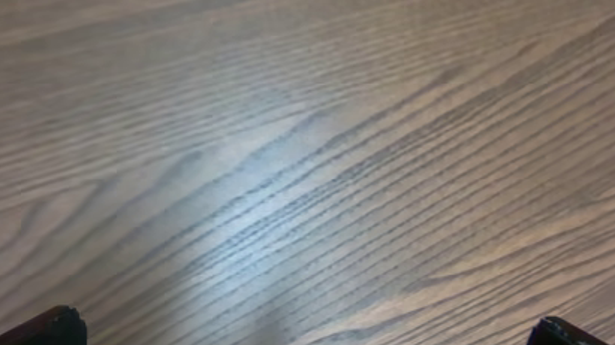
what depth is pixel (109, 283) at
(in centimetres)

25.5

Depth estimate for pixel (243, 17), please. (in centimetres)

30.2

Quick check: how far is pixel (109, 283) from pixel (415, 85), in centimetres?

22.0

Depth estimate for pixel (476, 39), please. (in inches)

13.4

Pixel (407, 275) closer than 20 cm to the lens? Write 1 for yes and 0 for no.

0

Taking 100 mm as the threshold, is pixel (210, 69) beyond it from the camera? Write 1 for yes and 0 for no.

1

